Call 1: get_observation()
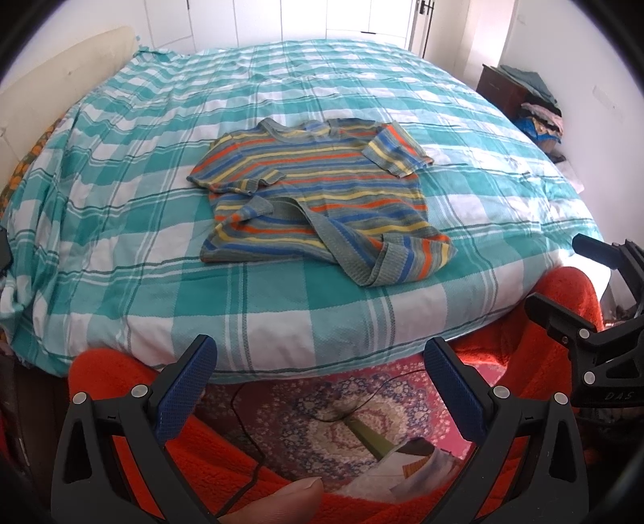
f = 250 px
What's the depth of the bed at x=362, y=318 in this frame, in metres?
0.277 m

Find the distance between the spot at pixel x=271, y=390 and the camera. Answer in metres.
0.639 m

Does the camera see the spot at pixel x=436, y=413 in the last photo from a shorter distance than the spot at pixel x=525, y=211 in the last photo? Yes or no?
no

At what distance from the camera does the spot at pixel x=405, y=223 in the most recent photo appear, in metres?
0.344 m

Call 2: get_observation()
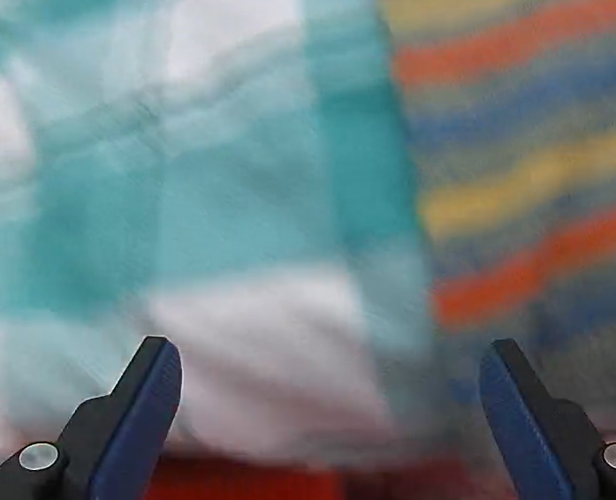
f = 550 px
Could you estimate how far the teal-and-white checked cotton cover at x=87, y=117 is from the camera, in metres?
0.245 m

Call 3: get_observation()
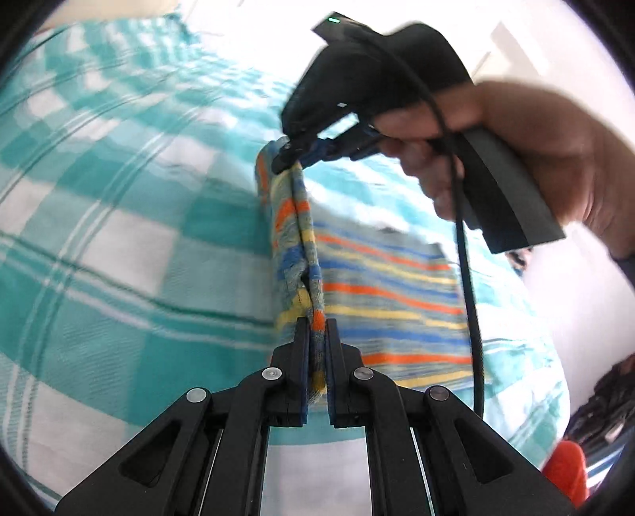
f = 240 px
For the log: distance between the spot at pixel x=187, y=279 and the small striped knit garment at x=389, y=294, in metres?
0.202 m

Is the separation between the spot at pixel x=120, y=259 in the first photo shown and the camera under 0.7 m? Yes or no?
yes

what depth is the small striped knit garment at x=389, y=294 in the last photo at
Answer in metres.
0.260 m

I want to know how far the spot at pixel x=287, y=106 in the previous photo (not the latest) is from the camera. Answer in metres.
0.201 m

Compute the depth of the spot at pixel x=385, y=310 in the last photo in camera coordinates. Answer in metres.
0.240 m

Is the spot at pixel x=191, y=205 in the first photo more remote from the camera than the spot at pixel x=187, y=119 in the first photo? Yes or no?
no

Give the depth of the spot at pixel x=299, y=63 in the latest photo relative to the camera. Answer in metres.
1.451 m

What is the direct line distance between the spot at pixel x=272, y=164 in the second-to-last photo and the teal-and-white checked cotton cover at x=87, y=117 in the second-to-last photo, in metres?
0.112 m

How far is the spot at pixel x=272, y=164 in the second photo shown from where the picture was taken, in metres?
0.196 m

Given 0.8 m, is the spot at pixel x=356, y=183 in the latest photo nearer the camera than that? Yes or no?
yes

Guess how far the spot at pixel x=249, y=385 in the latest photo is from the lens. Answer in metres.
0.068 m

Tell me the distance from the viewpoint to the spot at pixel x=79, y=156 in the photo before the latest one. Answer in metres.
0.239 m

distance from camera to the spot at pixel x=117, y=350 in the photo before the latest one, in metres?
0.193 m

